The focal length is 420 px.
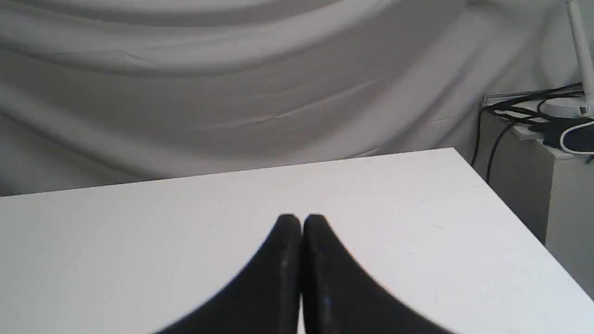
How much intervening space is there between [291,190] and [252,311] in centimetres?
58.1

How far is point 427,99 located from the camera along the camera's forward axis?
3.597ft

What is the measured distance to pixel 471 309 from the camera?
39.3 centimetres

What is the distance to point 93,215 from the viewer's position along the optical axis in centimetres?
64.1

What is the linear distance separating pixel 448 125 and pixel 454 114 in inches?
1.32

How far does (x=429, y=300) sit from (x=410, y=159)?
0.32m

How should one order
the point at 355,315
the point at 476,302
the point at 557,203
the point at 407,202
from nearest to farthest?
1. the point at 355,315
2. the point at 476,302
3. the point at 407,202
4. the point at 557,203

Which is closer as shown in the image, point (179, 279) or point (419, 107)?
point (179, 279)

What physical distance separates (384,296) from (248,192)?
0.59m

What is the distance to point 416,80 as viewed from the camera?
1.08 m

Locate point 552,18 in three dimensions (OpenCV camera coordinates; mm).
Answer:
(633, -314, 1074)

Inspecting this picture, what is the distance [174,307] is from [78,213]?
30.6 centimetres

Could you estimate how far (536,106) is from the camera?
1.03 metres

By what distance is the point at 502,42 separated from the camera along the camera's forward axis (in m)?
1.09

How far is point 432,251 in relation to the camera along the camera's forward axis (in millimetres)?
475

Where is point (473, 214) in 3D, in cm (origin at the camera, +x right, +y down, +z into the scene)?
(21.6, 9.0, 53.4)

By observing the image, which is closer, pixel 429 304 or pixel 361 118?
pixel 429 304

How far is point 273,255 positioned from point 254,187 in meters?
0.58

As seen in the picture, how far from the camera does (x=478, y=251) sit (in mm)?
468

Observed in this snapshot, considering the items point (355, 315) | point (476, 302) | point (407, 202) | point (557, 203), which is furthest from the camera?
point (557, 203)

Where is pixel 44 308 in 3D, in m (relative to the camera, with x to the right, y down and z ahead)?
(-0.276, 0.178, 0.457)

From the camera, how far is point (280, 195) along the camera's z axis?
0.63 m

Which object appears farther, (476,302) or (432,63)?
(432,63)
